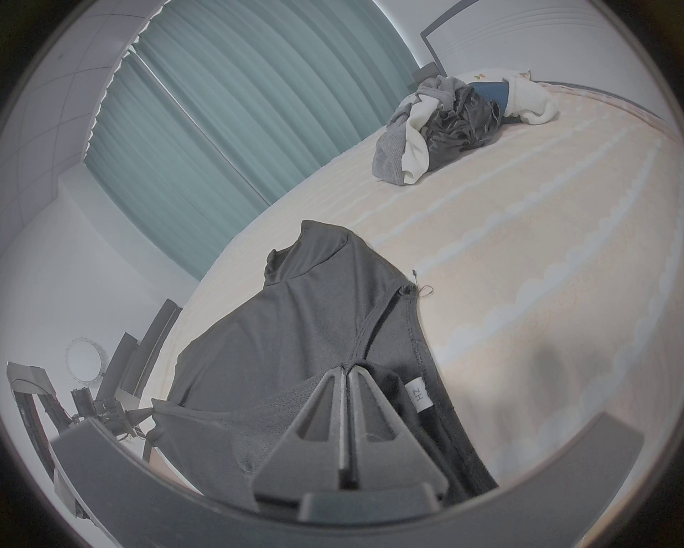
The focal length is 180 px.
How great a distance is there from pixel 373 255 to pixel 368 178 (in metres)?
0.292

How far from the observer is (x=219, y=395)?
0.196 meters

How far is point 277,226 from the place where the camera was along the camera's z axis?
0.613 m

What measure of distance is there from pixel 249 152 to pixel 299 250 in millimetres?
1564

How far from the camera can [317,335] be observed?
0.181 metres

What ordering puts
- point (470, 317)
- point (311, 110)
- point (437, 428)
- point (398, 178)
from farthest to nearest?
point (311, 110), point (398, 178), point (470, 317), point (437, 428)

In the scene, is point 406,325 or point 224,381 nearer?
point 406,325

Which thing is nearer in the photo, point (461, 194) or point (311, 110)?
point (461, 194)

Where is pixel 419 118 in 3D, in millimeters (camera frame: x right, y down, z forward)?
(120, -239, 219)

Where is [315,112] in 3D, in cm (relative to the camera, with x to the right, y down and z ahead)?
(-20.3, -127.3, 115.9)

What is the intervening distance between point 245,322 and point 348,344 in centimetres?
22.2

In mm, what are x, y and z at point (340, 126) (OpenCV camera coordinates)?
(-7, -1186, 1244)

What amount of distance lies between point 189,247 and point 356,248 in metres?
2.591

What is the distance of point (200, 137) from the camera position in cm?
115.9

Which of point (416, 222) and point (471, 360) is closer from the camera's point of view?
point (471, 360)

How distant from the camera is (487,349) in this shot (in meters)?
0.092

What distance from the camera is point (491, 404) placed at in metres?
0.071

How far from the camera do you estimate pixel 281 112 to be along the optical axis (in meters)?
1.130

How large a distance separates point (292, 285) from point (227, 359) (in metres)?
0.162

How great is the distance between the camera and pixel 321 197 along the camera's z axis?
531mm

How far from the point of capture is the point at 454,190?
0.205 meters

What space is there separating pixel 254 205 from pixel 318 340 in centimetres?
181.6

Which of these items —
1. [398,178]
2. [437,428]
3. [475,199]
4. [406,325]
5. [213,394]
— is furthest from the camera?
[398,178]
